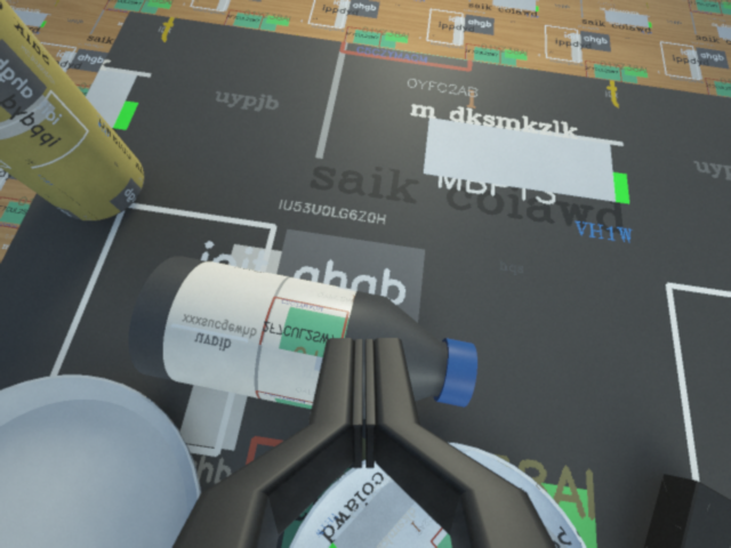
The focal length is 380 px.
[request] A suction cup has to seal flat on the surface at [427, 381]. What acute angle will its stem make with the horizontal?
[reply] 47 deg
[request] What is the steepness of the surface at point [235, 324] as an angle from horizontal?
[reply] 5 deg
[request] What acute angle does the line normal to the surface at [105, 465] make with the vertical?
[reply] 0 deg
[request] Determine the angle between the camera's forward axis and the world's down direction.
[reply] 20 deg
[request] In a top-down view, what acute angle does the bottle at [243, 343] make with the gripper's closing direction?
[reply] 11 deg
